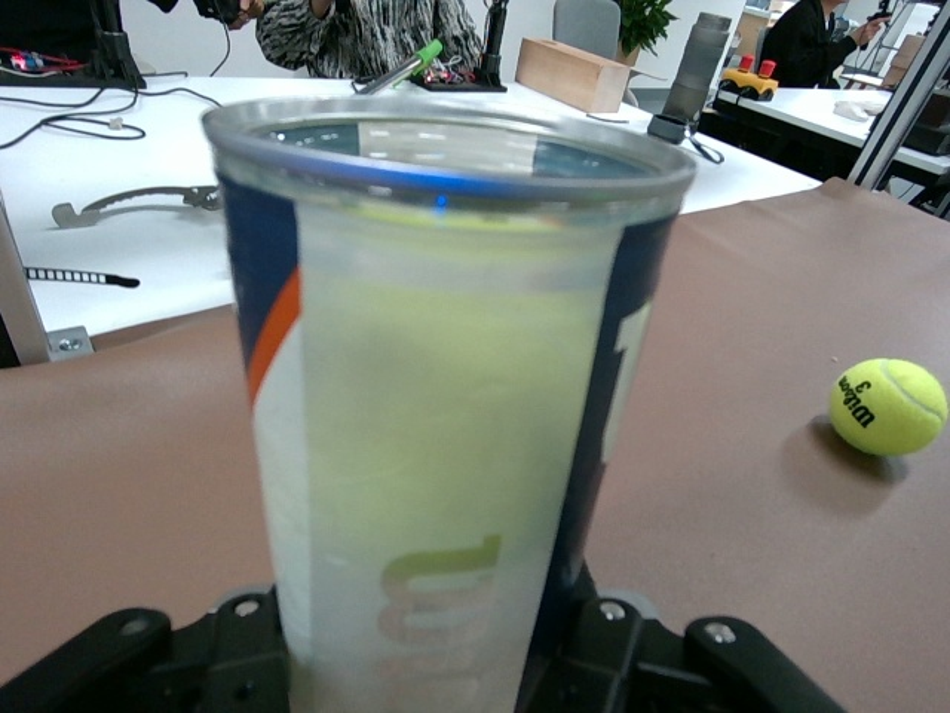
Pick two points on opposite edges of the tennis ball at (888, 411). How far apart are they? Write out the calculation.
True size ≈ 6.3 cm
Edge pixels: (888, 360), (888, 455)
Size in pixels = 455 − 360 = 95 px
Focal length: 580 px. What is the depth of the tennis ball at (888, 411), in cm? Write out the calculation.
Depth = focal length × true size ÷ size in pixels = 580 × 6.3 ÷ 95 = 38.5 cm
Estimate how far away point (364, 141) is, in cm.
11.1
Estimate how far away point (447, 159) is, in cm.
12.0
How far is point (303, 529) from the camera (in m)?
0.090
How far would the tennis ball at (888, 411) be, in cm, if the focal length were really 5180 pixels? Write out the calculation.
Depth = focal length × true size ÷ size in pixels = 5180 × 6.3 ÷ 95 = 343.5 cm
